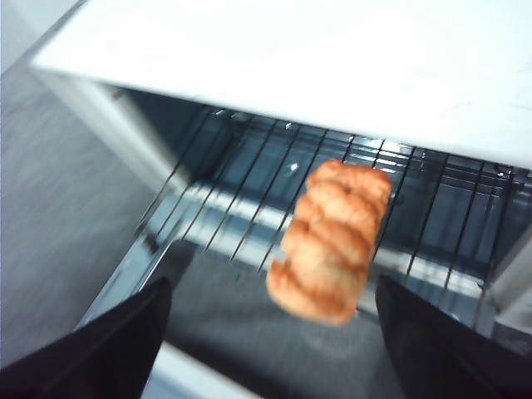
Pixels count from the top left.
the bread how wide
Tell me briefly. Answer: About 5.2 centimeters across.
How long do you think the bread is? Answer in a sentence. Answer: It's 9.8 centimeters long.
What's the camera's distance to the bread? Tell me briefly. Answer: 21.4 centimeters from the camera.
